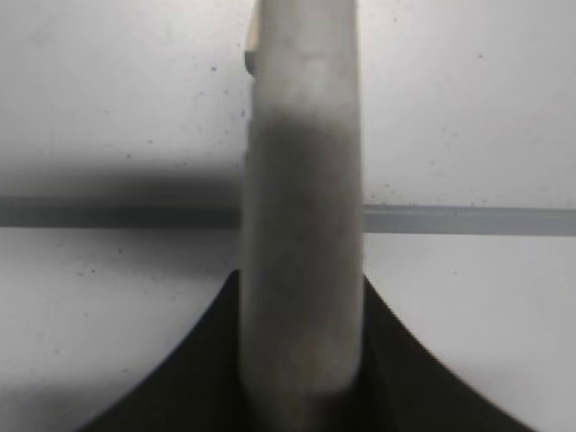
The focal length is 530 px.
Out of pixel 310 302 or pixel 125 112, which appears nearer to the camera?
pixel 310 302

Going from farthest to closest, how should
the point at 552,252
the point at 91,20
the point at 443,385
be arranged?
the point at 552,252 → the point at 91,20 → the point at 443,385

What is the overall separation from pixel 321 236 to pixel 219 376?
25mm

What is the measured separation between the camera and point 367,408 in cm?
8.3

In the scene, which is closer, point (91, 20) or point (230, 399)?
point (230, 399)

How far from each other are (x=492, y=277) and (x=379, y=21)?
78mm

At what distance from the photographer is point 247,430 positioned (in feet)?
0.271

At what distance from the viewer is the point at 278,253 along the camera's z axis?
0.263 feet

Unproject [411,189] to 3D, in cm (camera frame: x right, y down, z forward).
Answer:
(3.3, -0.7, 14.1)

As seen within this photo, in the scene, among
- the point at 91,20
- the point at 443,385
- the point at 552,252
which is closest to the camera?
the point at 443,385

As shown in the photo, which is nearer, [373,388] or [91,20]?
[373,388]

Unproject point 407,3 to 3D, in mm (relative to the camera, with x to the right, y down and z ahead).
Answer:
(29, -52, 129)

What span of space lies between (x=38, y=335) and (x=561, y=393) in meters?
0.153

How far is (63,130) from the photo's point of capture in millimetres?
133

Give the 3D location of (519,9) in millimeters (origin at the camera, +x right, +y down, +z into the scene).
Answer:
(57, -51, 131)

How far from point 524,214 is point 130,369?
11.7 cm

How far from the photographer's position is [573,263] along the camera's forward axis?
0.500 feet

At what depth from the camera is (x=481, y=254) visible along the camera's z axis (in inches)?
5.95

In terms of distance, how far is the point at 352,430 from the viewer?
0.085 meters

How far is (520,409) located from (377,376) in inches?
4.24

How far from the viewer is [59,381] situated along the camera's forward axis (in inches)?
6.09

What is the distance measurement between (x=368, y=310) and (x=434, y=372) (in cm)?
2.1

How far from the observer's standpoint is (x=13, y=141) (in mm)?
133
